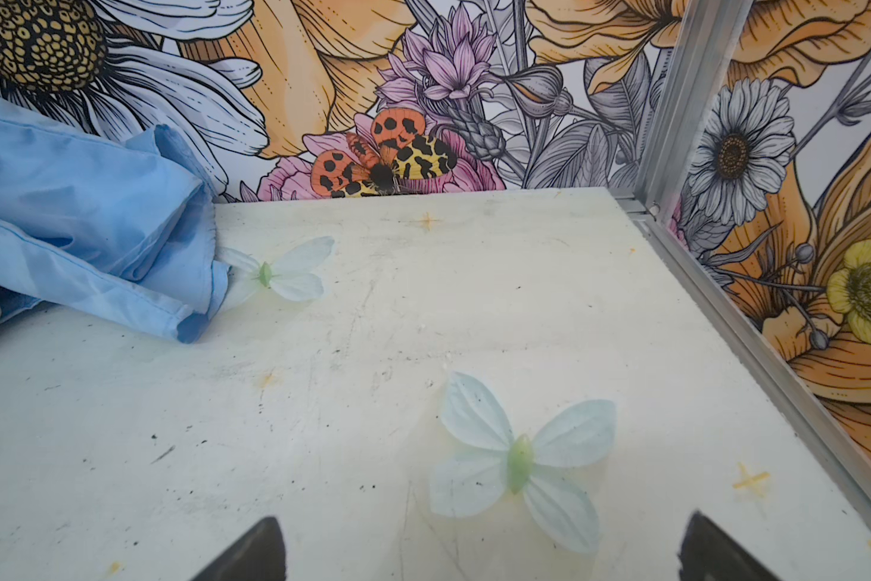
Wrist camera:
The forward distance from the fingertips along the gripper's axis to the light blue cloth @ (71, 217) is 24 centimeters.
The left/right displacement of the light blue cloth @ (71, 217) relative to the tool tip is 31 centimeters left.
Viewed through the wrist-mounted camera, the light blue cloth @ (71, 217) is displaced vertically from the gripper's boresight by 1 centimeter up.
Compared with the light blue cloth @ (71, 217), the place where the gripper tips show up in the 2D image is lower.
